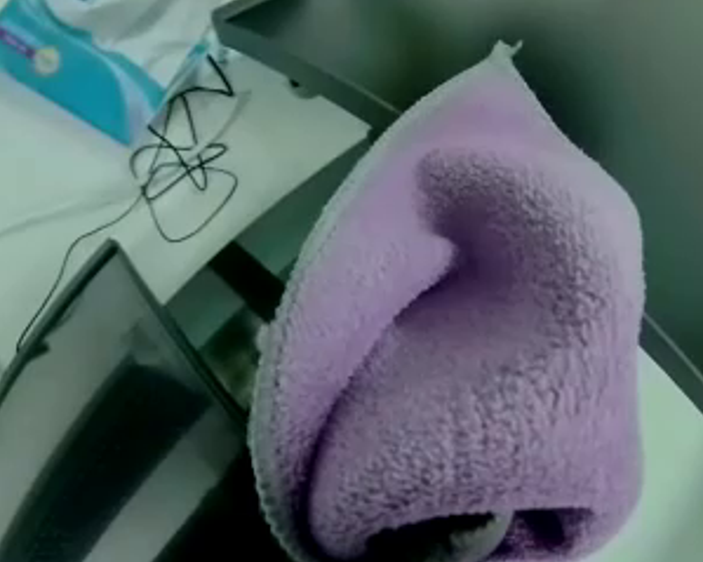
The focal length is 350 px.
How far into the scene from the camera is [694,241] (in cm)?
12.8

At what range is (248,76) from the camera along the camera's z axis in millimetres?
371

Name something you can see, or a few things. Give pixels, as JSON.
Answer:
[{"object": "bunched cloth", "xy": [459, 346]}]

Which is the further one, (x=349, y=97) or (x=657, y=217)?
(x=349, y=97)

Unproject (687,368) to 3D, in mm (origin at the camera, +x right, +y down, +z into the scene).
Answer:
(135, 26, 103)

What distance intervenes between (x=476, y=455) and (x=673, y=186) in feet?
0.583

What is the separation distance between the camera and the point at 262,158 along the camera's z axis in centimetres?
45.1

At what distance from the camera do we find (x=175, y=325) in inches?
8.23

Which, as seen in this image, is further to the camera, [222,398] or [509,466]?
[222,398]

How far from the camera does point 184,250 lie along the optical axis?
1.470ft

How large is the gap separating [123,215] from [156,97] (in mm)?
152

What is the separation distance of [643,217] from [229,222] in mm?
443

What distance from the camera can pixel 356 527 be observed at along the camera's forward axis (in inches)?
2.88

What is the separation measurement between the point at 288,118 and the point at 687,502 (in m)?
0.849

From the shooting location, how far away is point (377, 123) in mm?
169

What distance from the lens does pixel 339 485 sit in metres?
0.077

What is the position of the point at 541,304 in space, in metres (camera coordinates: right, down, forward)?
(0.045, 0.004, 0.078)

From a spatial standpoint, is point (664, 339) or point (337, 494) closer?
point (337, 494)
